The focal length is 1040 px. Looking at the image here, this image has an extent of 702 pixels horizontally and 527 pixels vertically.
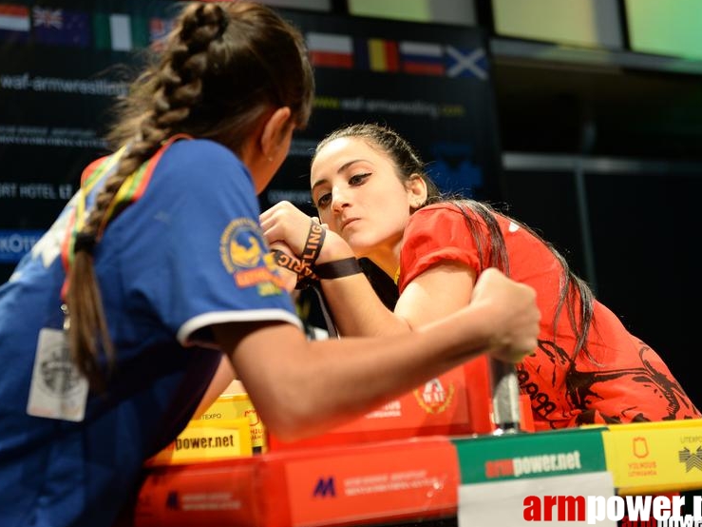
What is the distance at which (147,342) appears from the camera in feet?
3.60

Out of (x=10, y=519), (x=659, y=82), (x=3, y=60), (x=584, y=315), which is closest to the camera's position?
(x=10, y=519)

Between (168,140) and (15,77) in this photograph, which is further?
(15,77)

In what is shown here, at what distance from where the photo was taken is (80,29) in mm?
3945

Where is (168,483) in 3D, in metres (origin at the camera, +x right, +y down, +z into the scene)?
(-0.20, 0.25, 1.16)

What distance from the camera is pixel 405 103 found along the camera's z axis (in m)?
4.60

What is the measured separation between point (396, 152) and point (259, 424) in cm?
97

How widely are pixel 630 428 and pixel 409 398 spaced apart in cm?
27

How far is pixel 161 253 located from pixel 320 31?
3.54 m

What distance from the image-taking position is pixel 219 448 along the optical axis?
1389 millimetres

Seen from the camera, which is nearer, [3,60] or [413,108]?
[3,60]

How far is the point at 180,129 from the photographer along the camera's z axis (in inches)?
47.5

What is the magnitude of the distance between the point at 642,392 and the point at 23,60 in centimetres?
286

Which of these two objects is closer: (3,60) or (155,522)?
(155,522)

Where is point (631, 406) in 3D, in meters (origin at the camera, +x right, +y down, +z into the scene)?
(0.44, 0.23, 1.66)

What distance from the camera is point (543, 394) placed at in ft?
5.68

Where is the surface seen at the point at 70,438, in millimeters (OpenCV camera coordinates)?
(-302, 188, 1116)

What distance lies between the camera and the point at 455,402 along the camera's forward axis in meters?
1.36

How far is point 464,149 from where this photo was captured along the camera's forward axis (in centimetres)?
467

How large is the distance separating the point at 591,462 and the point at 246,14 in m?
0.67

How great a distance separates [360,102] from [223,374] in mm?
3065

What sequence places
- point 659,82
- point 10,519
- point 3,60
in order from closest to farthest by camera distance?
point 10,519, point 3,60, point 659,82

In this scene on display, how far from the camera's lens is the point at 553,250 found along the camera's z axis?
1913 millimetres
